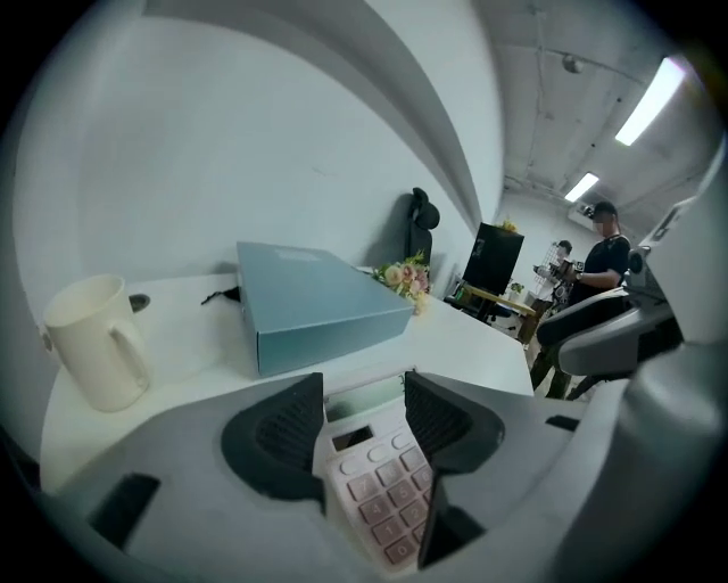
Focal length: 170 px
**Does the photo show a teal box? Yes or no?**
Yes

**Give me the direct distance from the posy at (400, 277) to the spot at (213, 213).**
449 millimetres

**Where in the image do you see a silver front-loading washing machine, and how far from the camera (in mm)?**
There isn't a silver front-loading washing machine in this view.

